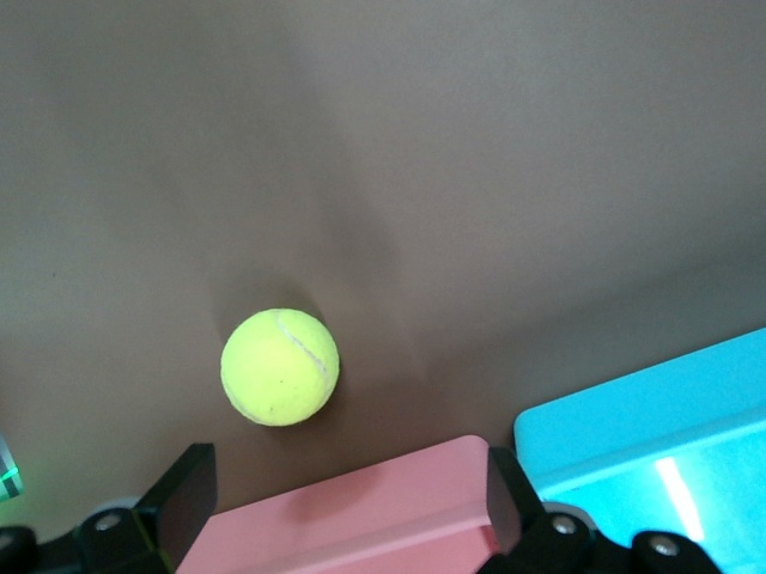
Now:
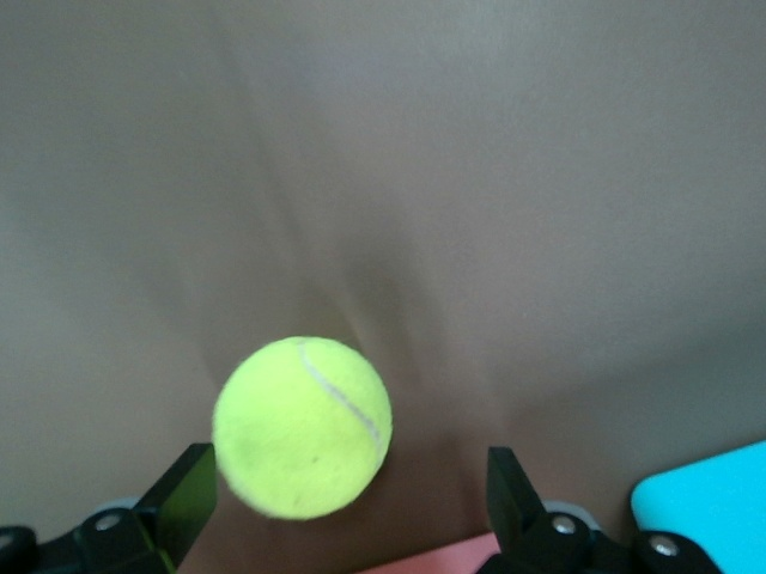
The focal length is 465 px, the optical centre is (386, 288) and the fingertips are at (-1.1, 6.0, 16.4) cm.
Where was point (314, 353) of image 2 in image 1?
[284, 317]
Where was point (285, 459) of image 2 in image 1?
[263, 386]
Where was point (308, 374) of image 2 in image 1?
[279, 330]
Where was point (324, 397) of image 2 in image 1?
[288, 344]
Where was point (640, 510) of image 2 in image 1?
[521, 432]
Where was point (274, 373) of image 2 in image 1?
[258, 332]
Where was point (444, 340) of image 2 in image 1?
[381, 312]
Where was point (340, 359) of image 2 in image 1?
[301, 321]
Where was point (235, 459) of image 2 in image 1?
[233, 385]
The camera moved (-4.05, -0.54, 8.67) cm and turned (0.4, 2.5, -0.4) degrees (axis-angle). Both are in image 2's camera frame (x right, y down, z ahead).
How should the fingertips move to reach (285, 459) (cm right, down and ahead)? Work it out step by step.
Match in image 1: (263, 386)
Lens distortion: small
Corrected for the turn = (263, 386) rotated by (-0.4, -2.5, 0.4) degrees = (240, 390)
Parallax in y = 390 - 459 = -69 px
Pixels from centre = 390 - 288 = 102 px
Depth = (focal length × move down - pixels from centre × move ahead) / parallax = (465 × (-0.54) - 102 × 8.67) / (-69) = (-251.1 - 884.34) / (-69) = -1135.44 / (-69) = 16.5 cm
Right of the camera = (x - centre x) × depth / focal length = (285 - 386) × 16.5 / 465 = -3.6 cm
Down from the camera = (y - centre y) × depth / focal length = (459 - 288) × 16.5 / 465 = 6.1 cm
From the fingertips = (right, down, depth) - fingertips = (-3.6, 6.1, 16.5) - (-1.1, 6.0, 16.4) = (-2.5, 0.1, 0.1) cm
Between the fingers? maybe
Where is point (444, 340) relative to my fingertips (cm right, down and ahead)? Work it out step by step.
Match in image 1: (381, 312)
Lens distortion: small
Corrected for the turn = (381, 312) rotated by (-0.4, -2.5, 0.4) degrees = (361, 315)
Parallax in x = 361 - 444 = -83 px
Pixels from centre = 361 - 386 = -25 px
Depth = (focal length × move right - pixels from centre × move ahead) / parallax = (465 × (-4.05) - (-25) × 8.67) / (-83) = (-1883.25 - (-216.75)) / (-83) = -1666.5 / (-83) = 20.1 cm
Right of the camera = (x - centre x) × depth / focal length = (444 - 386) × 20.1 / 465 = 2.5 cm
Down from the camera = (y - centre y) × depth / focal length = (340 - 288) × 20.1 / 465 = 2.2 cm
From the fingertips = (right, down, depth) - fingertips = (2.5, 2.2, 20.1) - (-1.1, 6.0, 16.4) = (3.6, -3.8, 3.7) cm
Between the fingers? no
